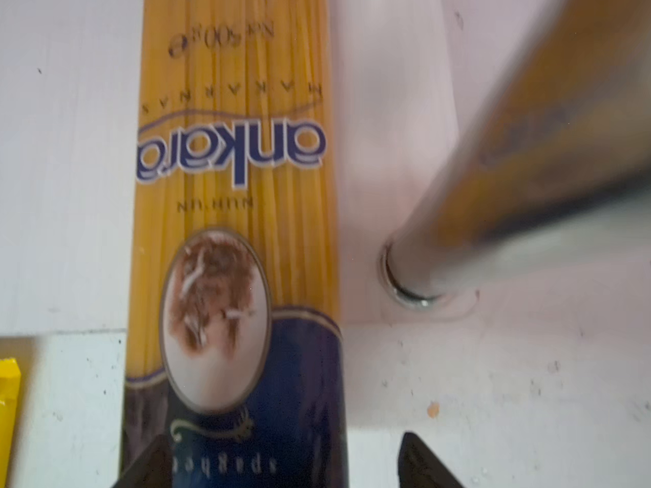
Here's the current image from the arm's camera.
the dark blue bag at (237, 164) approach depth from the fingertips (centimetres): 6.4
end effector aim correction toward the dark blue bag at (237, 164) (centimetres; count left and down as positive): [+1.8, -6.0]
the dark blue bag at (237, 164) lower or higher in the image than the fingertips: higher
